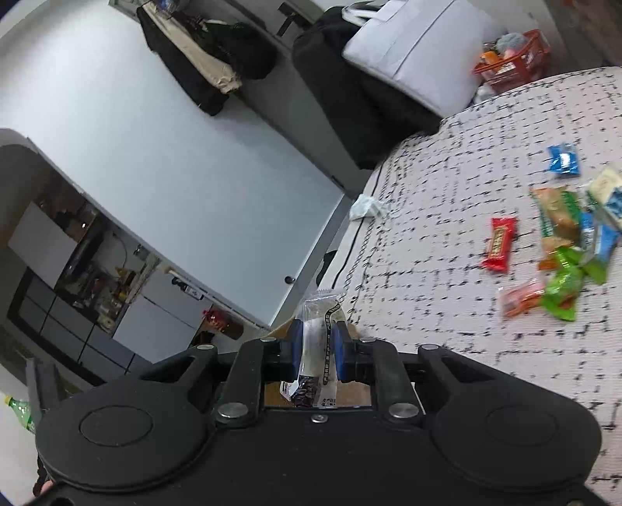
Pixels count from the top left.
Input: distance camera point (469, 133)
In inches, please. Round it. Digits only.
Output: 18
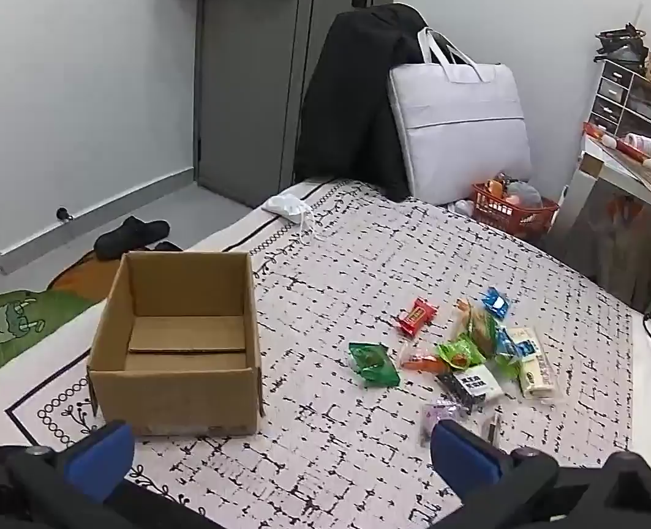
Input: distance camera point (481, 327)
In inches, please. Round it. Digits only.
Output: 22
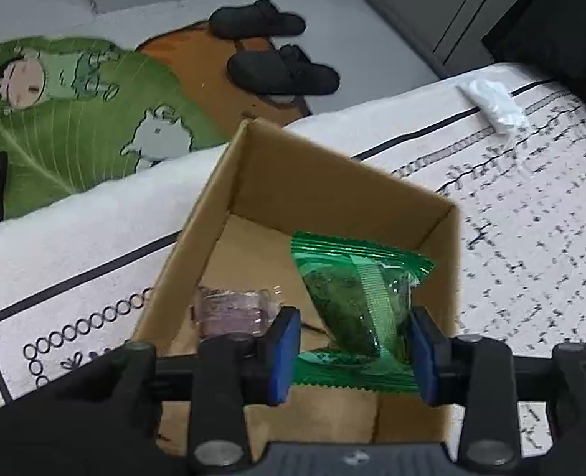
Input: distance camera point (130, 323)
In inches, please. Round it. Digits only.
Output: 12
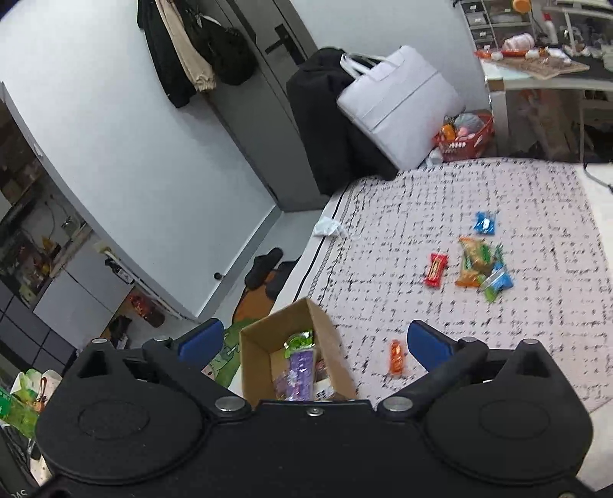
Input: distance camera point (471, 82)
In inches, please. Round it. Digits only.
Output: 32
